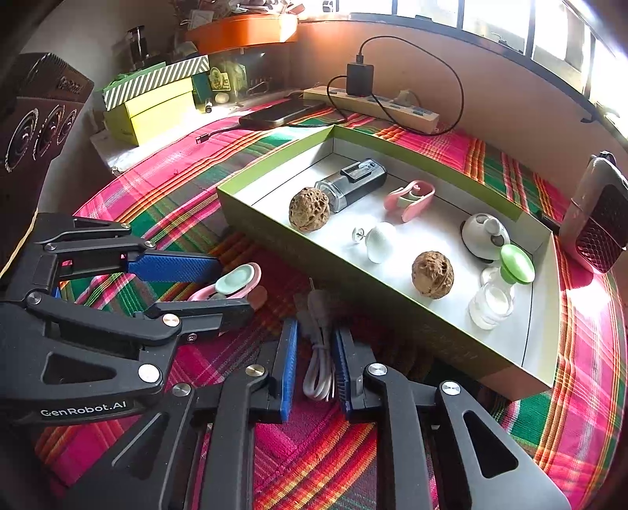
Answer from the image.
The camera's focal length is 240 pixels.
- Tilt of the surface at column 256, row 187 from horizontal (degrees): 89
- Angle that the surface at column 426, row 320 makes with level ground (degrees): 88
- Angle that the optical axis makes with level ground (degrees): 51
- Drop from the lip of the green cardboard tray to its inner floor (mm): 34
